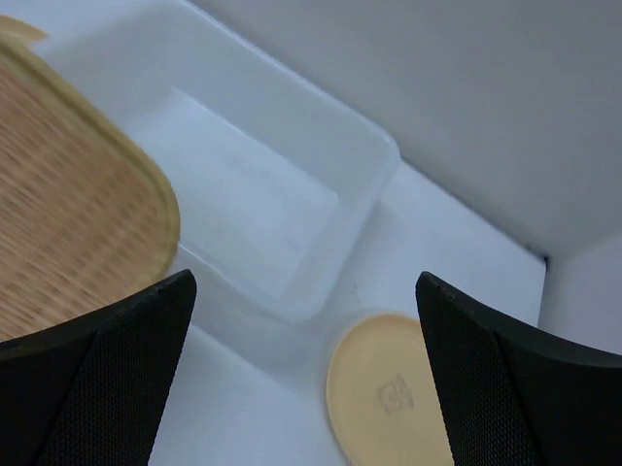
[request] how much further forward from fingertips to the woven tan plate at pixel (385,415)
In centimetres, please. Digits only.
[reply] 4.1
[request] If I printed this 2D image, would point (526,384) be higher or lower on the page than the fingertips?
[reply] lower
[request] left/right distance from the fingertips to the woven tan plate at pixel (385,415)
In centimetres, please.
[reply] right by 8.3
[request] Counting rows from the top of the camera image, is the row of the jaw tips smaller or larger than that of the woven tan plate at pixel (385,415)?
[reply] smaller
